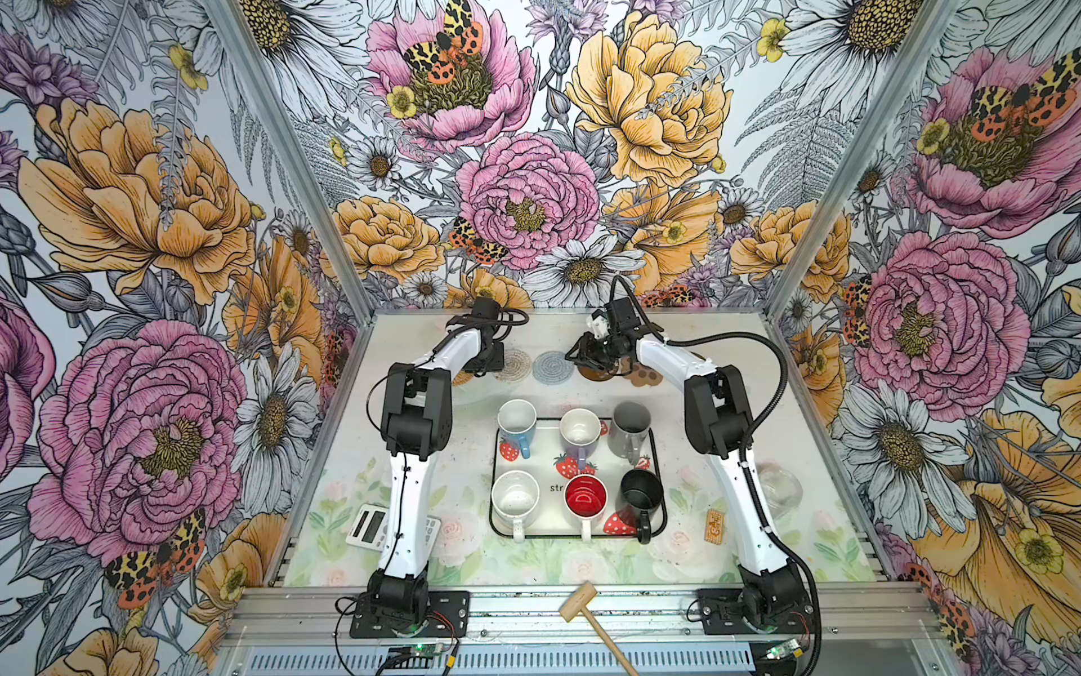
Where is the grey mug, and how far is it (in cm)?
(631, 418), 90.8 cm
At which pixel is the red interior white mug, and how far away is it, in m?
(585, 496), 0.871 m
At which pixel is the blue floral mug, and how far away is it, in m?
(516, 418), 0.942 m
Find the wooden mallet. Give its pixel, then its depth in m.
(586, 592), 0.759 m
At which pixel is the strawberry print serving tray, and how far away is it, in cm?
(557, 476), 92.7 cm
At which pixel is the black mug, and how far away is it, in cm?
(642, 490), 88.0 cm
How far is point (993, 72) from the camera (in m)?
0.661
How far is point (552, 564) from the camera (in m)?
0.809
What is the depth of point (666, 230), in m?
1.091
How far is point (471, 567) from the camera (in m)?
0.807
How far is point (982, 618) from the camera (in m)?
0.671
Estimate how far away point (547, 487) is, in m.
0.904
